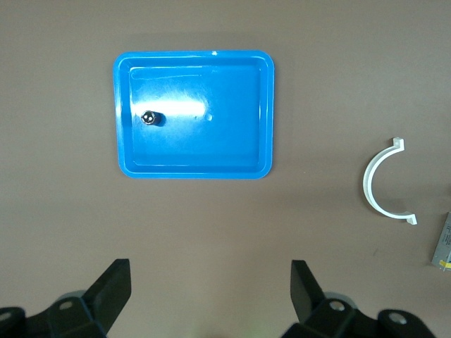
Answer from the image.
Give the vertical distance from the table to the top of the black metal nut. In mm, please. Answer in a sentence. Measured up from the table, the highest point of the black metal nut is at 49 mm.
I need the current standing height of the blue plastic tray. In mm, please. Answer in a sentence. The blue plastic tray rises 33 mm from the table.
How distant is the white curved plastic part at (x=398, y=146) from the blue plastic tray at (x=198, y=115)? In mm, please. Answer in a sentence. The distance from the blue plastic tray at (x=198, y=115) to the white curved plastic part at (x=398, y=146) is 433 mm.
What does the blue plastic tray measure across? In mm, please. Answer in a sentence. The width across the blue plastic tray works out to 332 mm.
